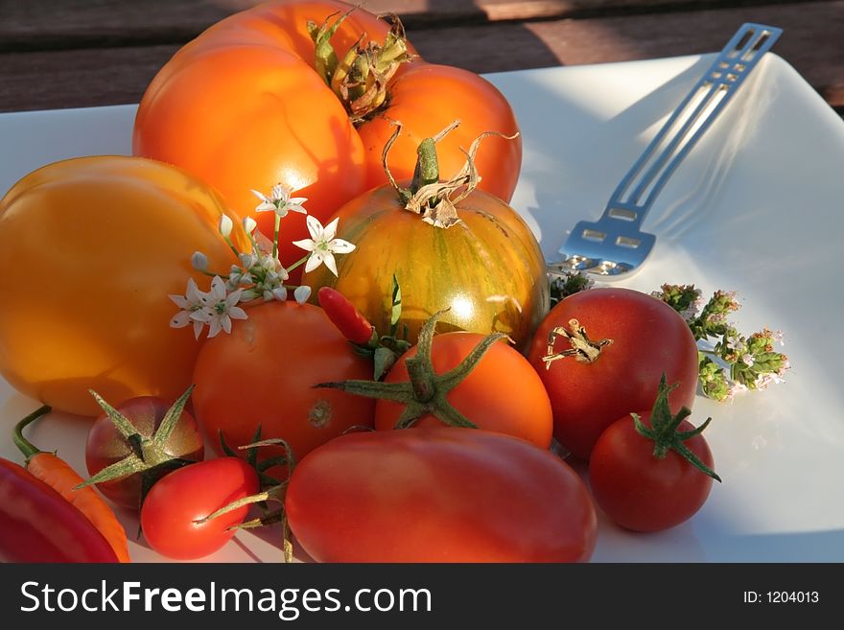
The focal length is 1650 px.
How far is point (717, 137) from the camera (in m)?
0.62
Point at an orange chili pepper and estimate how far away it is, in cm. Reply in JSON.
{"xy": [68, 483], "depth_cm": 43.0}
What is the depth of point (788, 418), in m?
0.48
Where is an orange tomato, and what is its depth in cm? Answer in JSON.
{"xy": [279, 381], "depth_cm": 43.6}
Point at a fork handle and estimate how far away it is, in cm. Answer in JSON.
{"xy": [689, 123], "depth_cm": 62.2}
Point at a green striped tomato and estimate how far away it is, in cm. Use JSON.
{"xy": [441, 266], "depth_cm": 45.5}
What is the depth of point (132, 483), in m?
0.43
